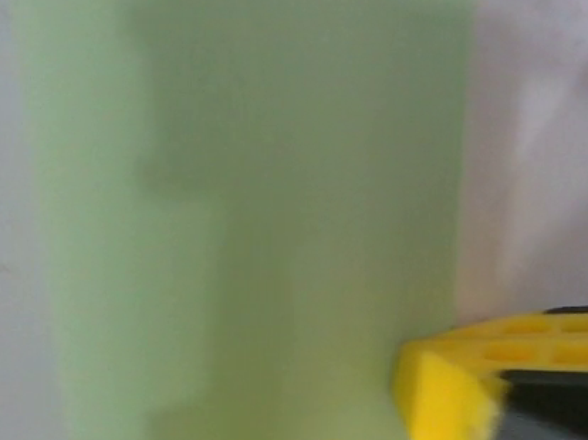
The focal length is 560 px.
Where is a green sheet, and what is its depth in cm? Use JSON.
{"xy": [247, 121], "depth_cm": 10.3}
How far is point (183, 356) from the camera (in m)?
0.108
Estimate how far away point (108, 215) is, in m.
0.096
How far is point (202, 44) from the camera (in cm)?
9.6
